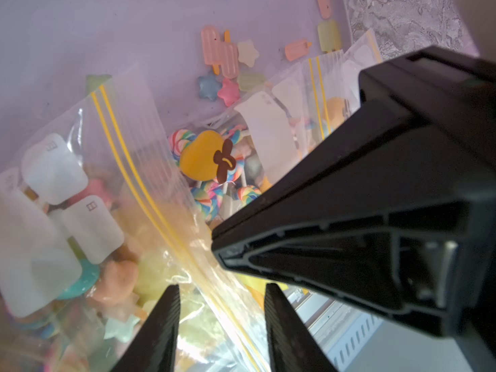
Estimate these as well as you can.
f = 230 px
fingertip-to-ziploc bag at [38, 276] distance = 3.0 inches
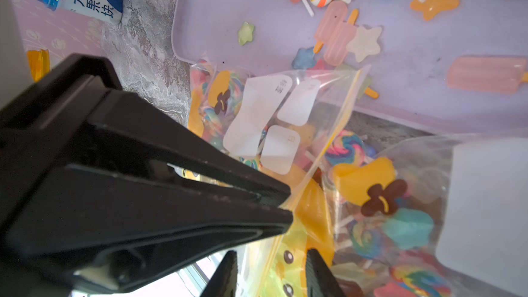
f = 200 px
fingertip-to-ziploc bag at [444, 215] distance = 3.0 inches
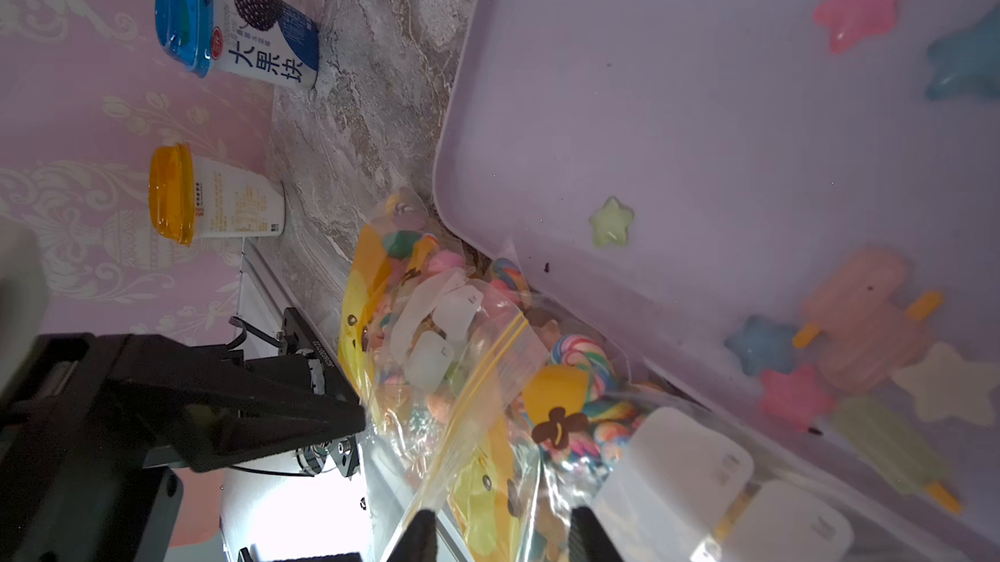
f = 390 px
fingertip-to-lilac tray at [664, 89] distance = 6.5 inches
